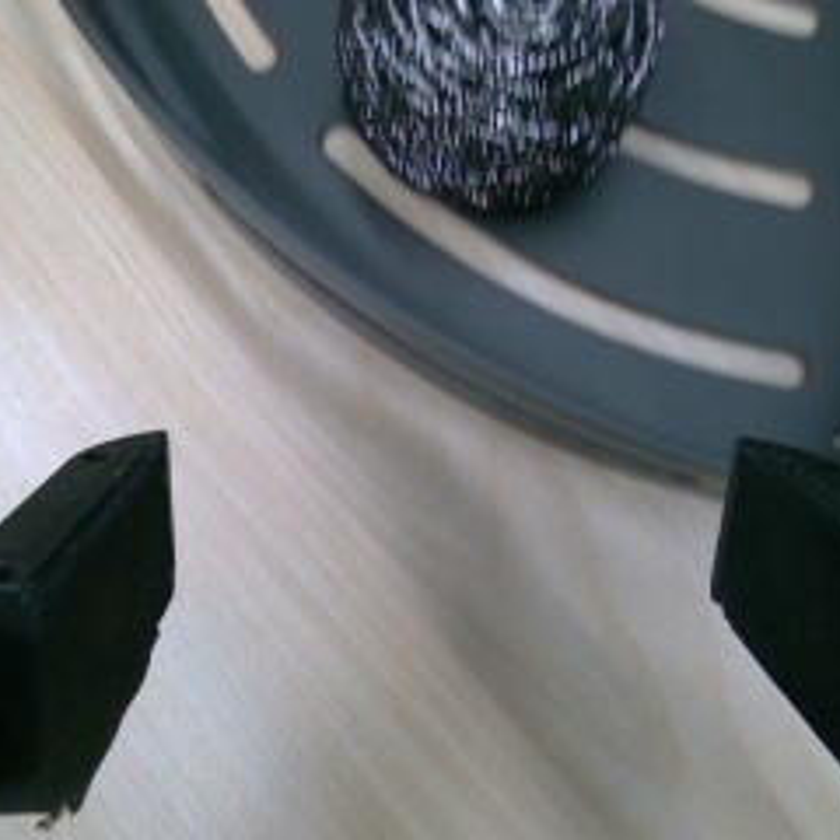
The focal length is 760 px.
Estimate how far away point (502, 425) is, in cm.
16.7
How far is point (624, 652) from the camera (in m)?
0.161
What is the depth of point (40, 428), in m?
0.171
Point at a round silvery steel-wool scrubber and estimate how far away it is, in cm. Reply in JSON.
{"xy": [491, 82], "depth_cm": 13.6}
